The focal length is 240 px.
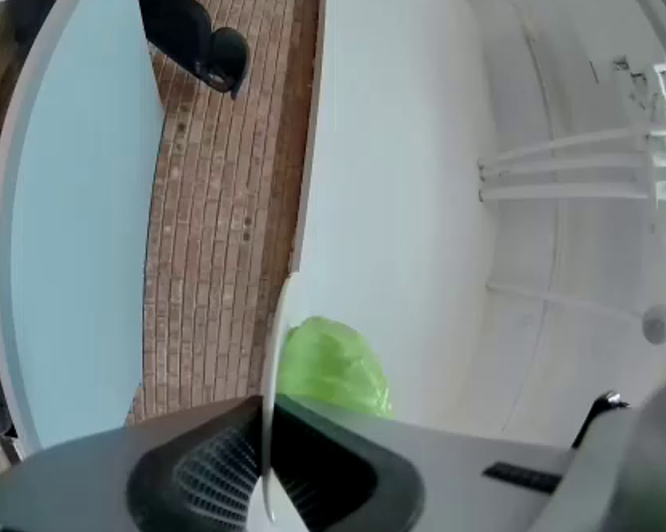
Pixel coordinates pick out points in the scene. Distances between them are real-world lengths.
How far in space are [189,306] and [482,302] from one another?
6.682ft

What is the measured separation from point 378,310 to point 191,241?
975 millimetres

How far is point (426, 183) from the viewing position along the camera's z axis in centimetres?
137.3

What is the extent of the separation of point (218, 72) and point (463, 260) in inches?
67.01

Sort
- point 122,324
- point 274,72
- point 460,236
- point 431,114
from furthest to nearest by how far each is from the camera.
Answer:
point 460,236, point 431,114, point 274,72, point 122,324

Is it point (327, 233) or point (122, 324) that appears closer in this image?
point (122, 324)

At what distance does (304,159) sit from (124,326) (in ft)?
3.425

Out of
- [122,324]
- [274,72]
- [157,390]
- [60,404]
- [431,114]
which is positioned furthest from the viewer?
[431,114]

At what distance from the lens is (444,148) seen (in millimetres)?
1444

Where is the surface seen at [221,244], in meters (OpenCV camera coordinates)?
(-0.472, -0.099, 0.957)

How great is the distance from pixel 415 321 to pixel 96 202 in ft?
5.080

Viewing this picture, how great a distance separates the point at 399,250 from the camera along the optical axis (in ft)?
4.287

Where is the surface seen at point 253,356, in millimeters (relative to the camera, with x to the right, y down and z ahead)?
(-375, 448, 1085)

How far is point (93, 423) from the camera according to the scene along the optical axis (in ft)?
1.022

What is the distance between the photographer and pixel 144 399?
0.809 m

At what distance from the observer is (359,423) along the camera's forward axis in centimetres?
7.8

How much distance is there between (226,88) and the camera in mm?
687

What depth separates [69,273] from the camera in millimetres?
261

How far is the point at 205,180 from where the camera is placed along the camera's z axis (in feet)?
2.927

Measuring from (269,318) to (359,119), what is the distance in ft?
3.460

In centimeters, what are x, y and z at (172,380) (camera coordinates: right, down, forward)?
(-72.6, 54.2, 87.9)

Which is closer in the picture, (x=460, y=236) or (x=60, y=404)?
(x=60, y=404)

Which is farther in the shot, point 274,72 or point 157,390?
point 274,72
